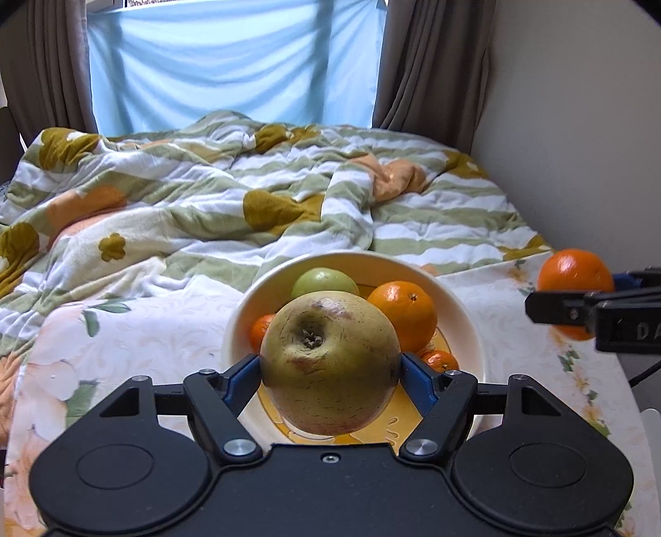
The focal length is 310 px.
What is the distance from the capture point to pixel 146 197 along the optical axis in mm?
636

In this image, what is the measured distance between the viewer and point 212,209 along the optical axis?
583 millimetres

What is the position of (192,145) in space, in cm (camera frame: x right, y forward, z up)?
(-40.0, 75.8, 41.4)

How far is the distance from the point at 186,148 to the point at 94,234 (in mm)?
394

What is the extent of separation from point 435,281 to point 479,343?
67mm

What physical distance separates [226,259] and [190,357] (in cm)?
35.3

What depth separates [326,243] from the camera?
1.652 ft

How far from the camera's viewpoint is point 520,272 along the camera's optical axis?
1.087 feet

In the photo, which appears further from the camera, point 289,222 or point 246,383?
point 289,222

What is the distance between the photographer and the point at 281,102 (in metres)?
1.14

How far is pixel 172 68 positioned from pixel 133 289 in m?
1.06

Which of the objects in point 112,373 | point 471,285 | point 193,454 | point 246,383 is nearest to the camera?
point 193,454

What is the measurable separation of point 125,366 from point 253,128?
948 mm

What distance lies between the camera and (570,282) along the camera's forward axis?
12.6 centimetres

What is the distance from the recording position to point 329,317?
0.12 m

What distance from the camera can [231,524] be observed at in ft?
0.13

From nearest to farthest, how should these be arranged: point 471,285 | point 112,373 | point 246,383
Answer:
point 246,383
point 112,373
point 471,285

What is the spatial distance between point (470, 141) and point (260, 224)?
1.04 meters

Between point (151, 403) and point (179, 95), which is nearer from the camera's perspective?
point (151, 403)

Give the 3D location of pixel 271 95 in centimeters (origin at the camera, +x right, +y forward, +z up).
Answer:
(-25.4, 111.0, 82.3)

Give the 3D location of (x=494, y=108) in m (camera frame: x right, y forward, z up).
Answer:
(0.633, 0.923, 0.699)

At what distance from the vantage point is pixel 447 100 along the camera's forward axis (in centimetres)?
106.4
